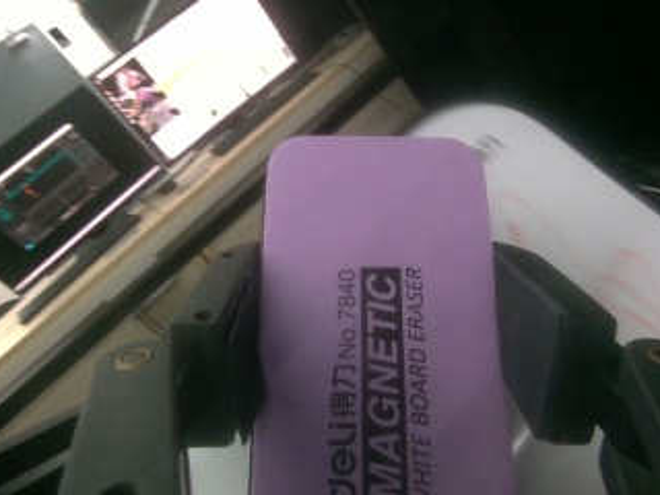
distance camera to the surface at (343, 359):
0.09 m
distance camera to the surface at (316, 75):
1.40 m
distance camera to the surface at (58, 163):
1.40 m
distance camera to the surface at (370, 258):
0.09 m
